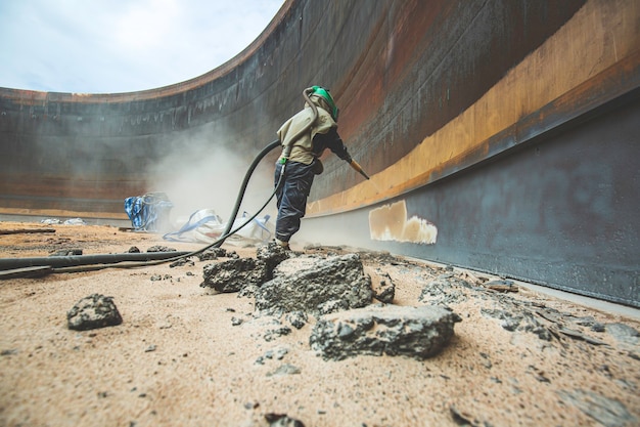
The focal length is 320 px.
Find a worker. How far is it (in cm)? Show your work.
Pixel: (304, 158)
Edges: (279, 244), (324, 88)
Apparent size = √((324 - 279)² + (244 - 88)²) = 162 px
Actual size ≈ 171.1 cm
Depth = focal length · actual size / apparent size = 320 · 171.1 / 162 = 338.0 cm
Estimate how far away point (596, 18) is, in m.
1.954
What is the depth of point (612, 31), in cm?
188.3
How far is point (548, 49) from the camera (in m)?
2.230
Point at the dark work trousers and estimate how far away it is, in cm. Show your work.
Pixel: (291, 197)
Edges: (284, 241), (298, 162)
Apparent size = √((298 - 284)² + (241 - 162)²) = 80 px
Actual size ≈ 83.4 cm
Depth = focal length · actual size / apparent size = 320 · 83.4 / 80 = 333.6 cm
